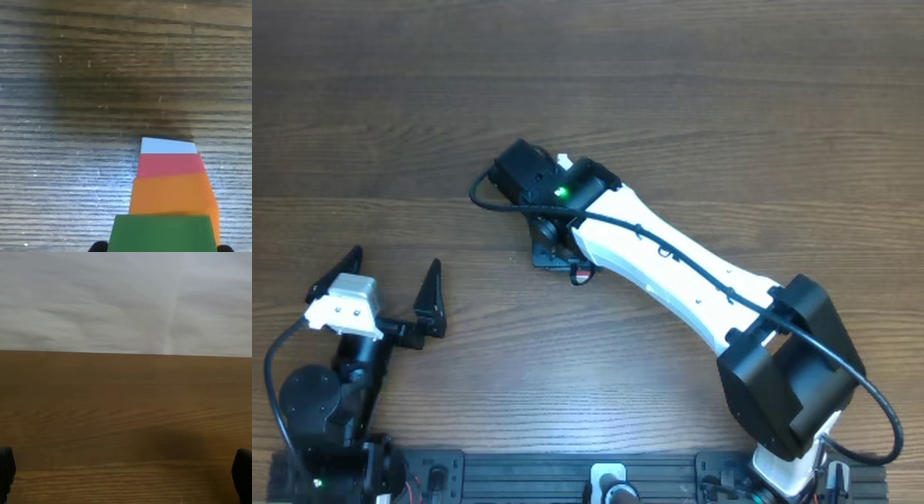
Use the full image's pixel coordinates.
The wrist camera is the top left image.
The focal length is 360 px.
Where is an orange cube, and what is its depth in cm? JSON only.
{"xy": [174, 192], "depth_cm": 11.5}
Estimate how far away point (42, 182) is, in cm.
18.2
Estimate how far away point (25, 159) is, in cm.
17.8
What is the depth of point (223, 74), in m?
0.166
